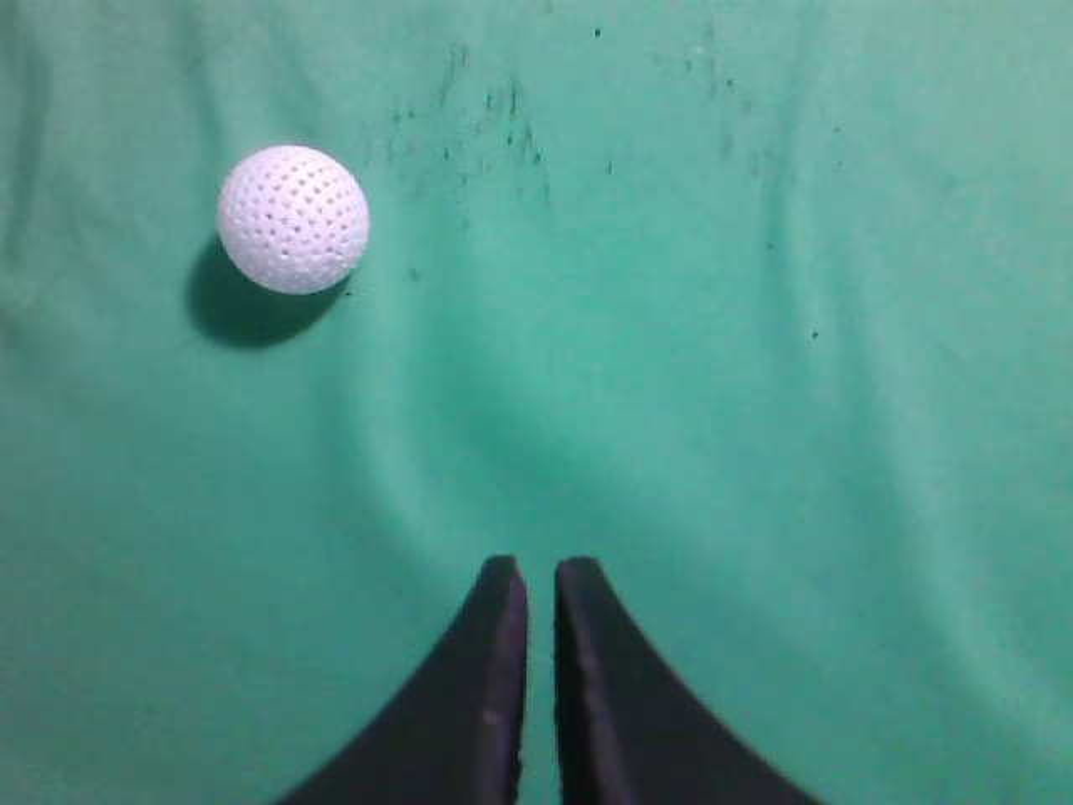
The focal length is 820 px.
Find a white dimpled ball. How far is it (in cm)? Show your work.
Location: (292, 217)
Edge pixels: (218, 220), (368, 220)
Span in the image = 368 - 218 = 150 px
Real span ≈ 3.8 cm
Depth = focal length × real span / span in the image = 820 × 3.8 / 150 = 20.8 cm
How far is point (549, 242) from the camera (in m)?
0.25
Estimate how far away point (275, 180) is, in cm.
21.6
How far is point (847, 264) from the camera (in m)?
0.25
